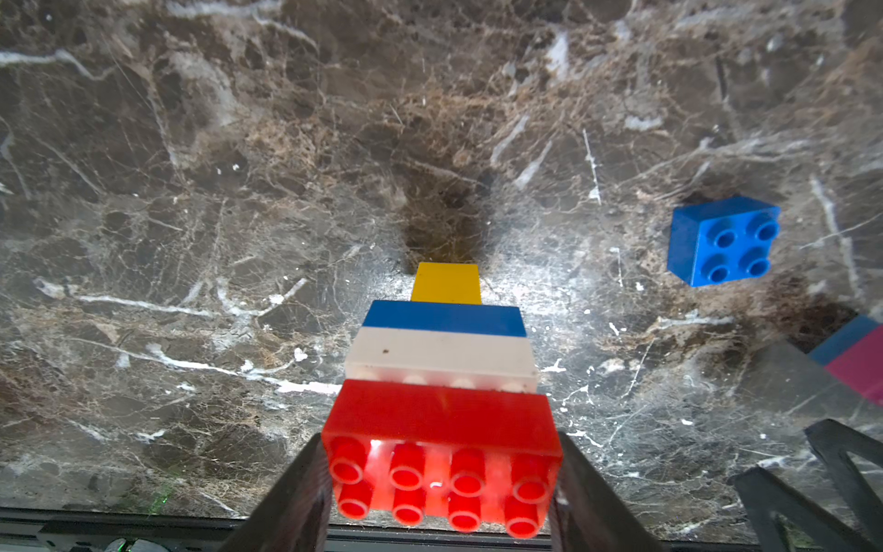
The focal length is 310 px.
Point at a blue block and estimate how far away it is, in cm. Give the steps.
Pixel: (725, 232)
Endpoints: (717, 201), (731, 280)
Apparent size = √((731 - 717)² + (280 - 201)²) = 80 px
Real size ≈ 3.5 cm
Distance from the camera = focal length × real size / apparent size = 310 × 3.5 / 80 = 13.6 cm
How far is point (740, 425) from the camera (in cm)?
21.3
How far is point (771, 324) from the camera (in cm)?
17.7
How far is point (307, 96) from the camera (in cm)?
13.7
